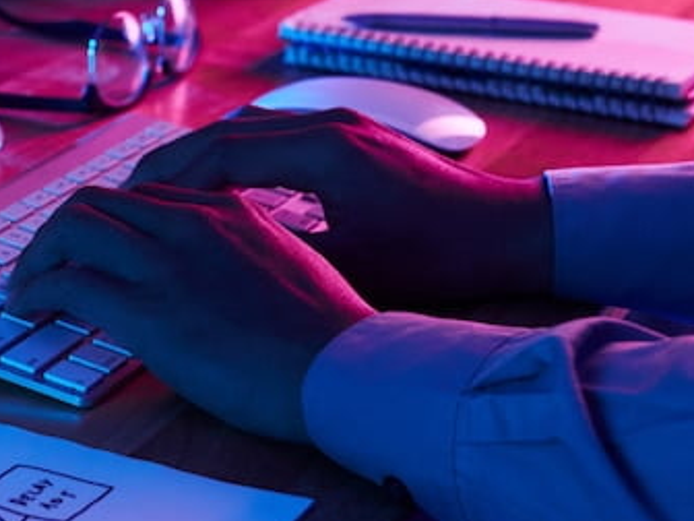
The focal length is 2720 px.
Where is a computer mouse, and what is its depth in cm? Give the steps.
Position in the image: (385, 108)
Opposite edges: (263, 94), (484, 127)
Span in the image = sqrt((484 - 263)^2 + (127 - 94)^2) = 223 px
Physical span: about 10.6 cm
Depth = focal length * physical span / span in the image = 2720 * 10.6 / 223 = 129.3 cm
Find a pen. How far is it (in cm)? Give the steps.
Position in the image: (478, 25)
Opposite edges: (348, 19), (595, 29)
Span in the image = sqrt((595 - 348)^2 + (29 - 19)^2) = 247 px
Physical span: about 12.7 cm
Depth = focal length * physical span / span in the image = 2720 * 12.7 / 247 = 139.9 cm
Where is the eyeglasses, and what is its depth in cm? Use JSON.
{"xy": [108, 50], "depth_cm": 140.5}
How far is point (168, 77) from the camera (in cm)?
137.8
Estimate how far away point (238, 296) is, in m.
1.061
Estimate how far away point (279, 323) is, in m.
1.057
